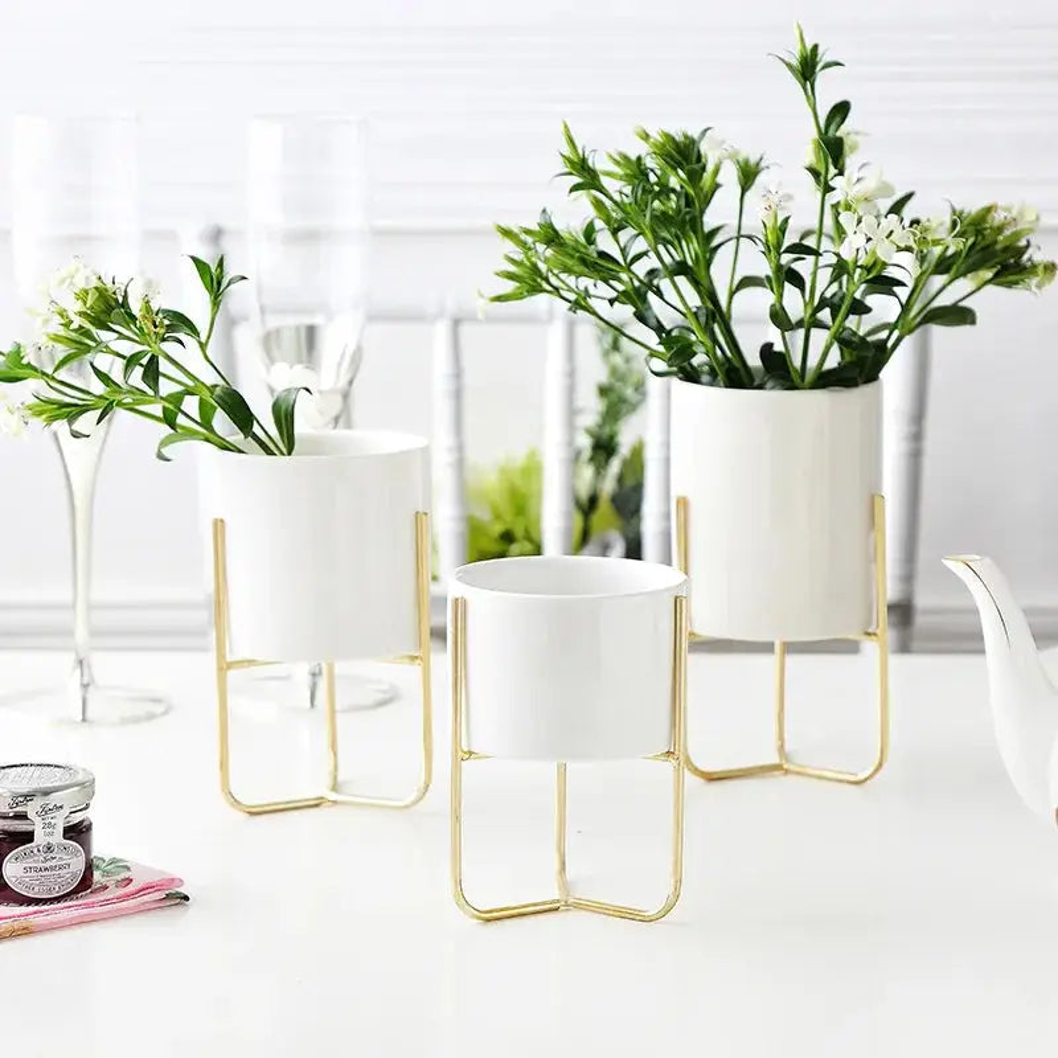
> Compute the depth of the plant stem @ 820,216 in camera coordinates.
Approx. 1.141 meters.
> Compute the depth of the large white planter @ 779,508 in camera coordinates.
Approx. 1.192 meters.
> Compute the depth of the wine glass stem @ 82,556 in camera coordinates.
Approx. 1.369 meters.
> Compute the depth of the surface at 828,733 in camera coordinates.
Approx. 1.314 meters.
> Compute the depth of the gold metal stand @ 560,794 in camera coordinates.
Approx. 1.081 meters.
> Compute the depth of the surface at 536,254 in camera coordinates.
Approx. 1.179 meters.
